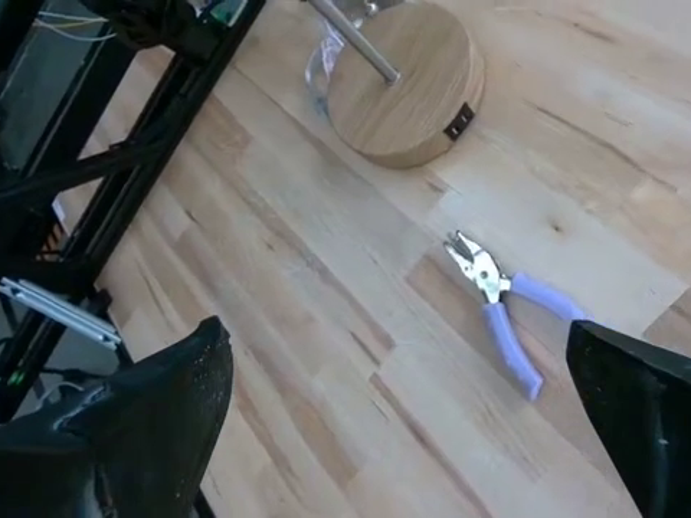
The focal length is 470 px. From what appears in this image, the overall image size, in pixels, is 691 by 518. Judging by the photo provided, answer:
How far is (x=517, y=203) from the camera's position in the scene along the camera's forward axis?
1.181 feet

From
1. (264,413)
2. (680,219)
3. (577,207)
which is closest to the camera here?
(680,219)

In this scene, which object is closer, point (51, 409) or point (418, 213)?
point (51, 409)

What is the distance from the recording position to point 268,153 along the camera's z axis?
51.3 cm

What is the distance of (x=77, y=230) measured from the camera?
658 millimetres

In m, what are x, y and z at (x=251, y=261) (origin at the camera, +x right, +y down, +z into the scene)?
(-0.101, 0.002, 0.504)

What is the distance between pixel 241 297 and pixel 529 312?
0.972ft

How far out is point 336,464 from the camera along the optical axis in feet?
1.355

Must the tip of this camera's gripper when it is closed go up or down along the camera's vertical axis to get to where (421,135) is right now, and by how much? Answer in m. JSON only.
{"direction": "up", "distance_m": 0.119}

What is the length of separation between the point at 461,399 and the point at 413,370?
0.045 metres

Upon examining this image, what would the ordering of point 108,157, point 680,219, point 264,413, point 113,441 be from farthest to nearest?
point 108,157 → point 264,413 → point 680,219 → point 113,441

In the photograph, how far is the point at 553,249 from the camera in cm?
34.1

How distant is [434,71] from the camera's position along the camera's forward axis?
378 mm

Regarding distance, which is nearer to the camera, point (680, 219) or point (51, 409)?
point (51, 409)

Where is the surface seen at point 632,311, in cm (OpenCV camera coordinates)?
(19.5, 3.6, 30.8)

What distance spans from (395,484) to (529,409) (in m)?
0.129

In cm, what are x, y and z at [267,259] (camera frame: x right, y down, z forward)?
(-8.2, 0.1, 49.1)

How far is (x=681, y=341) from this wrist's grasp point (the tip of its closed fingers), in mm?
275

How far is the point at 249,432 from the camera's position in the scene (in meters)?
0.471

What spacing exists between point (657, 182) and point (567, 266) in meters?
0.082

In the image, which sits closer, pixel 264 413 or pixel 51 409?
pixel 51 409

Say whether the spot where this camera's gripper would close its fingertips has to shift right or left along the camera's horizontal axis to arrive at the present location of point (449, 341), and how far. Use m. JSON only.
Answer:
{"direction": "right", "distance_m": 0.070}

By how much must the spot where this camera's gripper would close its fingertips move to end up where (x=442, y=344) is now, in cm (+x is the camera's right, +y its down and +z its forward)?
(6.5, 5.1, 26.7)

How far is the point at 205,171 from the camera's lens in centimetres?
56.6

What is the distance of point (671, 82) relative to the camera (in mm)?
314

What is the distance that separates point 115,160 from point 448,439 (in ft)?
1.600
